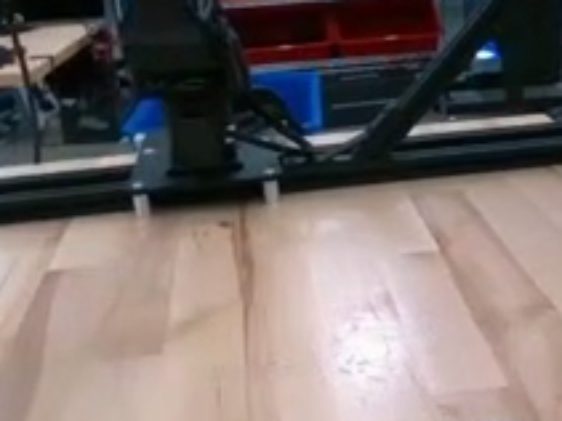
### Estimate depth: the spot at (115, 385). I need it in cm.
About 47 centimetres

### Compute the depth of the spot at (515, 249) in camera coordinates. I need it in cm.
About 59 centimetres

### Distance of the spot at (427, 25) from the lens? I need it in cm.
About 393 centimetres

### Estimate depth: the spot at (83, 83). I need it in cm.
About 241 centimetres

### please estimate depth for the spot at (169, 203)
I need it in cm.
About 76 centimetres

